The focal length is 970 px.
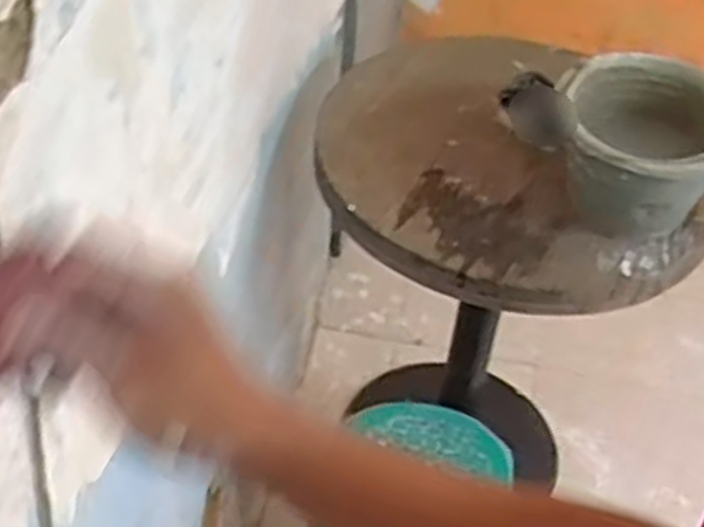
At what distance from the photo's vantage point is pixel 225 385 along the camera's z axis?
1.546 ft

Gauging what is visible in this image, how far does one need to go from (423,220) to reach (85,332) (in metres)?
0.883

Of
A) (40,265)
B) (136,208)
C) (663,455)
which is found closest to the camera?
(40,265)

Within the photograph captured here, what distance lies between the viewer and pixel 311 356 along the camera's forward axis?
2.138 meters

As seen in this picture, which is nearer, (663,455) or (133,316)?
(133,316)

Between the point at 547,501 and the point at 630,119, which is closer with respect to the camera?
the point at 547,501

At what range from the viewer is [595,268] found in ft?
4.015

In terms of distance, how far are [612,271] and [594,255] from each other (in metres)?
0.031

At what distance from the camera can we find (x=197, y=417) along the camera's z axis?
45.6cm

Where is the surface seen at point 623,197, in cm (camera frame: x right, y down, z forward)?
(34.5, -8.4, 121.8)

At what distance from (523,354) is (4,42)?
1677mm

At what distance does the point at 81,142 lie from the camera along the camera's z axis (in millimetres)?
702

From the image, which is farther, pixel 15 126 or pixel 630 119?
pixel 630 119

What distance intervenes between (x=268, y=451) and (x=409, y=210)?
32.99 inches

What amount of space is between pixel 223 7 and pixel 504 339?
126.8 centimetres

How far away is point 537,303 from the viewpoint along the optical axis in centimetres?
120.7

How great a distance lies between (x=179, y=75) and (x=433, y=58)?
31.28 inches

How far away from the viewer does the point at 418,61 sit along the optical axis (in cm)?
161.4

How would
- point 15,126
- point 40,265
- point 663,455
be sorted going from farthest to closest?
point 663,455
point 15,126
point 40,265

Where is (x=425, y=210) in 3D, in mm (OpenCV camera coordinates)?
(99, -71, 1294)

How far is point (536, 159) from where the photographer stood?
144.8 centimetres

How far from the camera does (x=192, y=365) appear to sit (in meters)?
0.465

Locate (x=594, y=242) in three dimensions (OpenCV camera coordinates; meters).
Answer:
(0.318, -0.028, 1.262)
